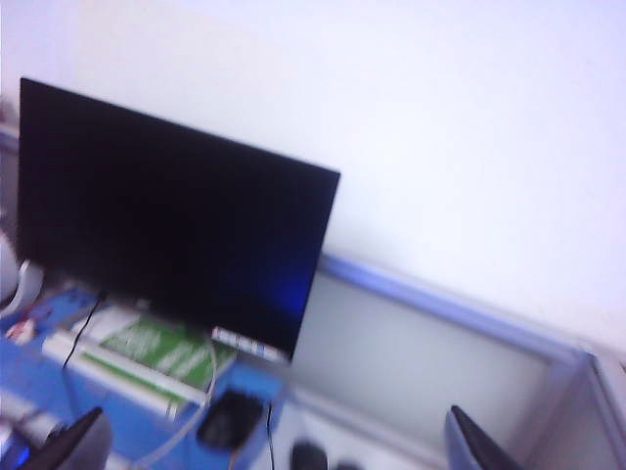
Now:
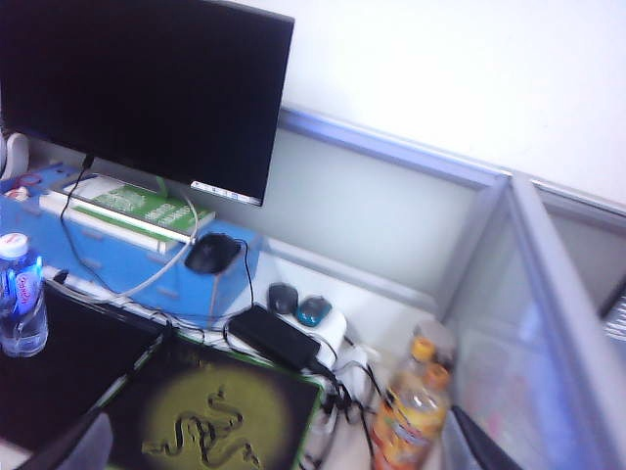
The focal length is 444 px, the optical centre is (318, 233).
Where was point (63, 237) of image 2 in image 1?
[64, 391]
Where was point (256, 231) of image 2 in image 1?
[282, 377]
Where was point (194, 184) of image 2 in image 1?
[215, 332]
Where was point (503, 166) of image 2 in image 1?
[579, 337]
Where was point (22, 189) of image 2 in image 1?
[29, 323]
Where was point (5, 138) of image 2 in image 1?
[18, 264]
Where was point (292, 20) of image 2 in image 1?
[338, 171]
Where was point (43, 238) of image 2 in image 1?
[43, 389]
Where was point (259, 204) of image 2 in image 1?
[288, 362]
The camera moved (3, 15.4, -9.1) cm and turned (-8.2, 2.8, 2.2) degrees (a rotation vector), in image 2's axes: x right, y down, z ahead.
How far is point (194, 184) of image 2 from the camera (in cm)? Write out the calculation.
Same point in image 1: (215, 332)
Lens distortion: small
With the camera's turn undone = (215, 332) rotated by (8.2, -2.8, -2.2) degrees = (197, 272)
Shift in y = 272 - 184 = 88 px
Pixels from centre = 272 - 233 = 39 px
Depth = (focal length · move down - pixels from centre · move ahead) / shift = (444 · 15.4 - 39 · (-9.1)) / 88 = (6837.6 - (-354.9)) / 88 = 7192.5 / 88 = 81.7 cm
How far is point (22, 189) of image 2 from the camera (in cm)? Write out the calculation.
Same point in image 1: (29, 323)
Lens distortion: small
With the camera's turn undone = (29, 323) rotated by (8.2, -2.8, -2.2) degrees = (6, 272)
Shift in y = 272 - 189 = 83 px
Pixels from centre = 272 - 233 = 39 px
Depth = (focal length · move down - pixels from centre · move ahead) / shift = (444 · 15.4 - 39 · (-9.1)) / 83 = (6837.6 - (-354.9)) / 83 = 7192.5 / 83 = 86.7 cm
